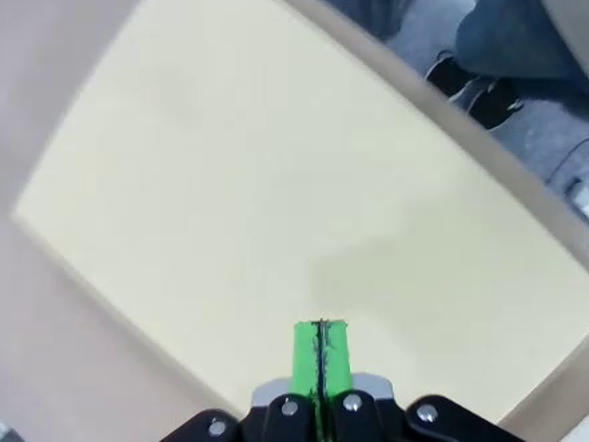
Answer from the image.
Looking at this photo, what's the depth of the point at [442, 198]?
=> Relative to the camera, the point at [442, 198] sits at a depth of 237 millimetres.
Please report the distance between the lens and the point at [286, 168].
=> The estimated depth of the point at [286, 168] from the camera is 249 millimetres.
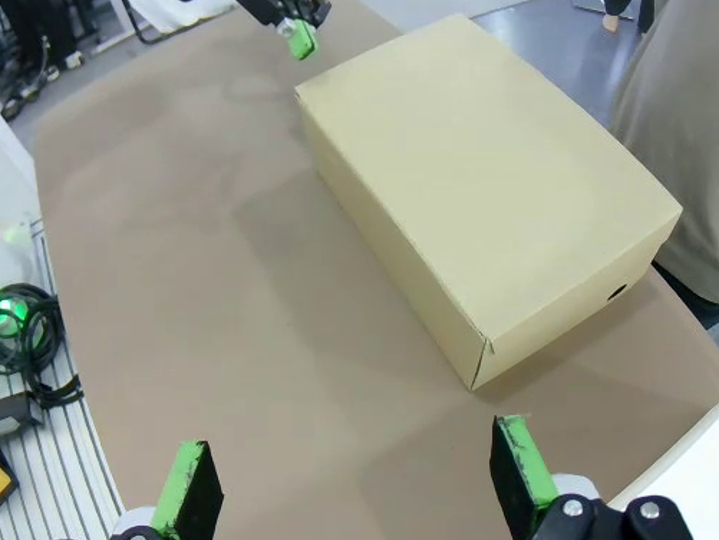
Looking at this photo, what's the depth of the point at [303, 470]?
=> Relative to the camera, the point at [303, 470] sits at a depth of 437 millimetres.
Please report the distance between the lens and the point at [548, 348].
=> The estimated depth of the point at [548, 348] from the camera is 469 millimetres.
